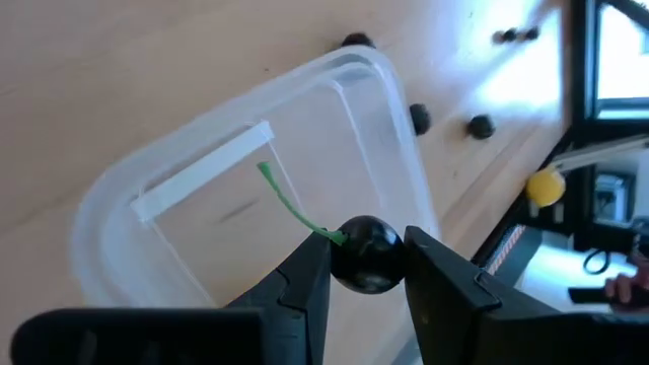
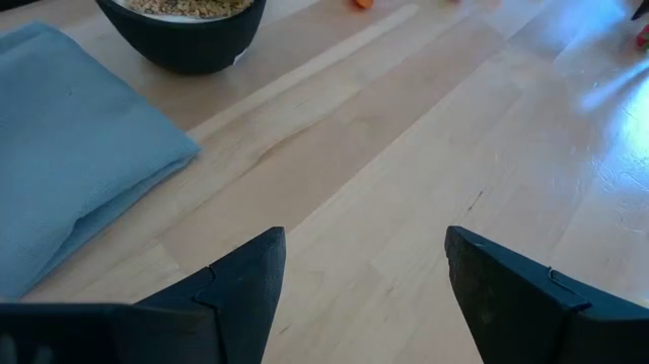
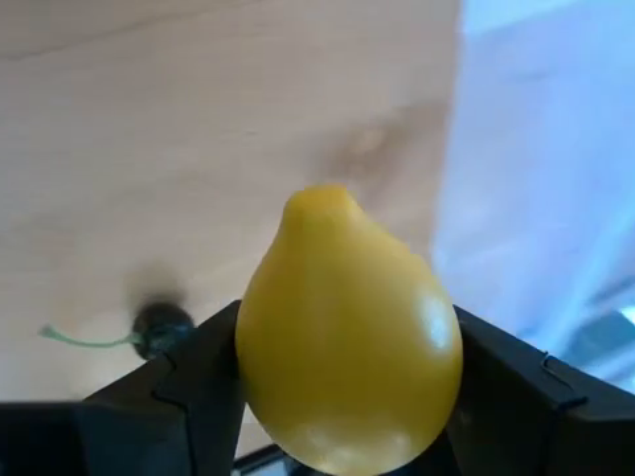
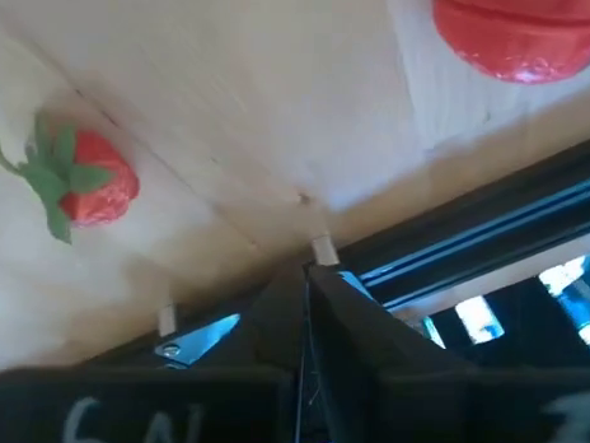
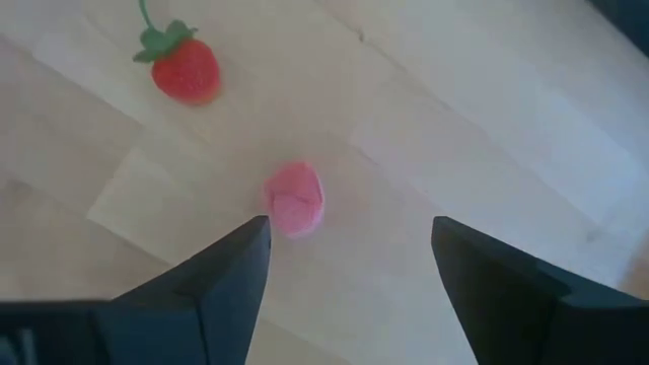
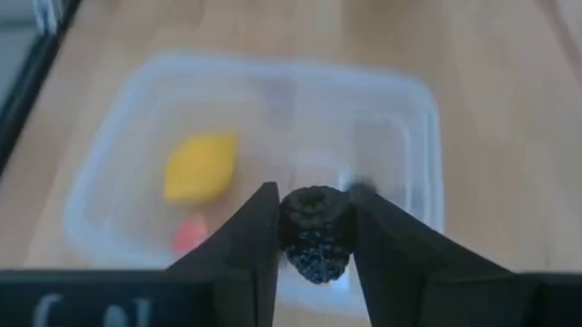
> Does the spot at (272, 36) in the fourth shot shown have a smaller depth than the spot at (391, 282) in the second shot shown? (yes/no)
Yes.
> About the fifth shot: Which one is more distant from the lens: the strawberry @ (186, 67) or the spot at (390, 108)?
spot at (390, 108)
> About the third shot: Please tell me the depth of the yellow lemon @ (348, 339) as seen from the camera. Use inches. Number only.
2.9
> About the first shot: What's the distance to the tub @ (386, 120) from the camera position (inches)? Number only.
10.2
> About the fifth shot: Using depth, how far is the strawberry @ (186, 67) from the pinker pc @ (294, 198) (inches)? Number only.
2.9
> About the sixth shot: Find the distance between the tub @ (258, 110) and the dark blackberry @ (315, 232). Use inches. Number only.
8.5
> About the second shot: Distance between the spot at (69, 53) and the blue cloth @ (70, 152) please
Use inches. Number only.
2.9
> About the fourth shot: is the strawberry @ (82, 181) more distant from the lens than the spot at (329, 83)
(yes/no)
No.
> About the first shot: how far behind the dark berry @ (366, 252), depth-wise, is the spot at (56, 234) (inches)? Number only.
1.7
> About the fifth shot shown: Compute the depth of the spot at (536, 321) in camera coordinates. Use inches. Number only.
2.4
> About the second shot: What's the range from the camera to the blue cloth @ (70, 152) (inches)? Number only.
7.0
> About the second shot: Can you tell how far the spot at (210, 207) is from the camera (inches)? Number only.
8.0
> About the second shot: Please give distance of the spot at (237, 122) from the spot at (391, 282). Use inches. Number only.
6.0
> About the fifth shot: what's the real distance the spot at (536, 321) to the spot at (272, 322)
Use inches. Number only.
5.0
